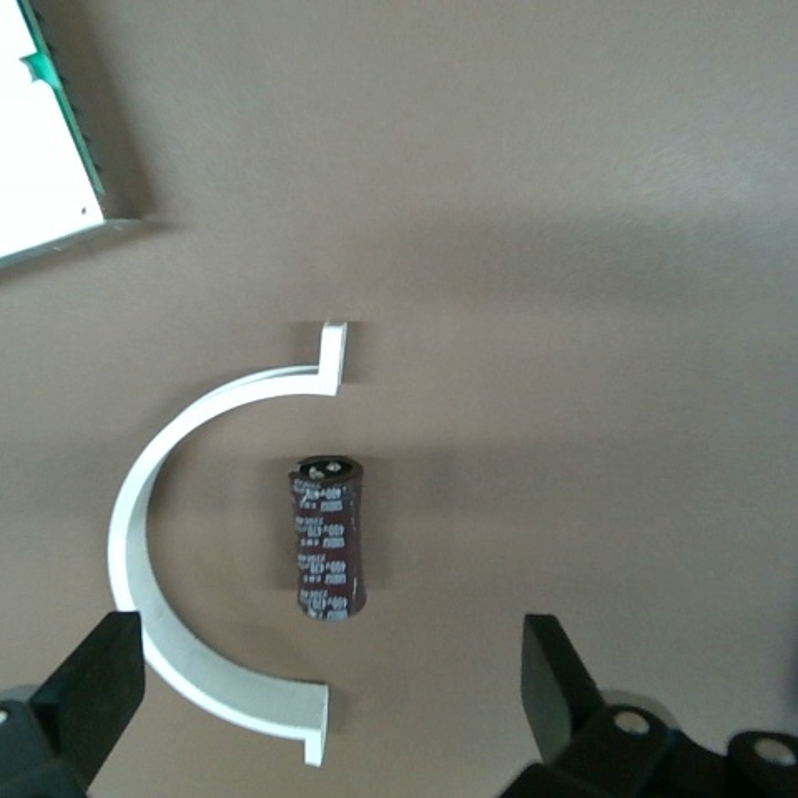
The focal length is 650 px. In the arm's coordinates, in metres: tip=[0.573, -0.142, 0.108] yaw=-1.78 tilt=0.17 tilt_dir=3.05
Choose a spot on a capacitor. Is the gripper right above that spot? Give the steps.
Capacitor: at (330, 536)
Spot straight below the gripper: (340, 511)
Gap right in the picture ≈ -0.005 m
Gap up in the picture ≈ -0.011 m
Picture right, in the arm's axes = (cos(yaw), sin(yaw)) = (cos(-1.78), sin(-1.78)) = (-0.208, -0.978)
Picture up, in the arm's axes = (-sin(yaw), cos(yaw)) = (0.978, -0.208)
Move = gap right × picture right + gap up × picture up = -0.005 × (-0.208, -0.978) + (-0.011) × (0.978, -0.208) = (-0.010, 0.007) m
Goal = tip + move = (0.573, -0.142) + (-0.010, 0.007) = (0.563, -0.135) m
Length of the move = √((-0.010)² + 0.007²) = 0.012 m
Lined up (within 0.02 m)? 0.012 < 0.02, so yes
